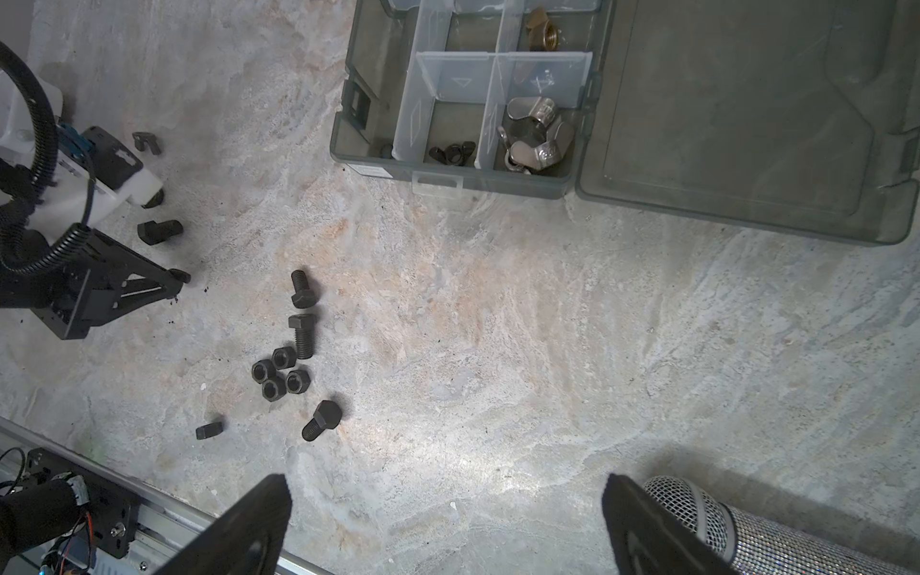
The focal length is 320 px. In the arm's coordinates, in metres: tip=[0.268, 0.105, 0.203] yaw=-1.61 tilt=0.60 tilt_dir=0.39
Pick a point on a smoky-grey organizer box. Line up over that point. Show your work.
Smoky-grey organizer box: at (742, 110)
Spot straight below the gripper: (503, 385)
Offset right in the picture ≈ 0.179 m
Offset up in the picture ≈ 0.194 m
Picture right, in the arm's axes = (cos(yaw), sin(yaw)) = (cos(-1.61), sin(-1.61)) = (-0.039, -0.999)
Picture up, in the arm's axes = (-sin(yaw), cos(yaw)) = (0.999, -0.039)
Move = offset right × picture right + offset up × picture up = 0.179 × (-0.039, -0.999) + 0.194 × (0.999, -0.039) = (0.187, -0.186) m
Target = tip + move = (0.268, 0.105) + (0.187, -0.186) = (0.455, -0.081) m
Distance to move = √(0.187² + (-0.186)²) = 0.264 m
Lined up to begin with (within 0.02 m)? 0.264 ≥ 0.02, so no
